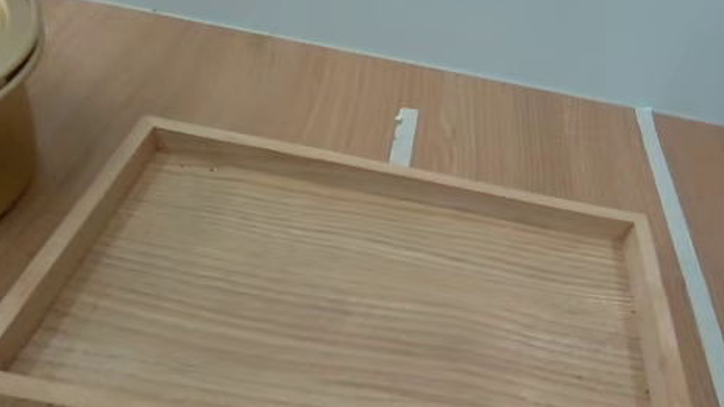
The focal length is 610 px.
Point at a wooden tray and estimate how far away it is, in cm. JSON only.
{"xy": [344, 281], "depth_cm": 26.9}
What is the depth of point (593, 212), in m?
0.305
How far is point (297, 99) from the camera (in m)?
0.373
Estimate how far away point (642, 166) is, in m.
0.383
